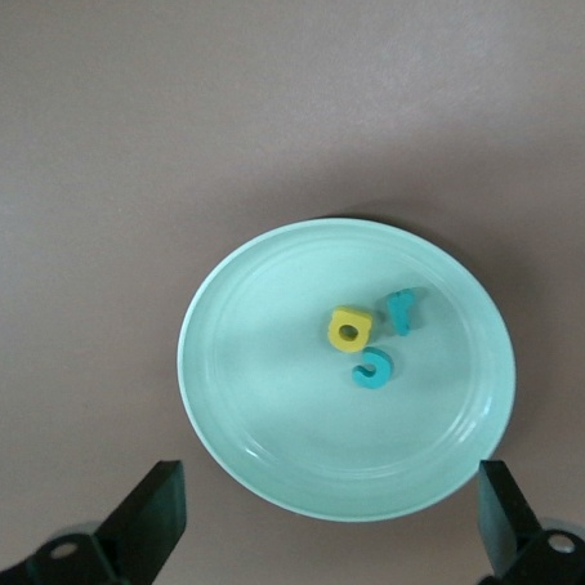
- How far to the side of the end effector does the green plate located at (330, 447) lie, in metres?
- left 0.012 m
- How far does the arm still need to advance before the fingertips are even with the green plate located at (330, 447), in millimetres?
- about 153 mm
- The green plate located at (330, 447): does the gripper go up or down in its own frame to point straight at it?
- down
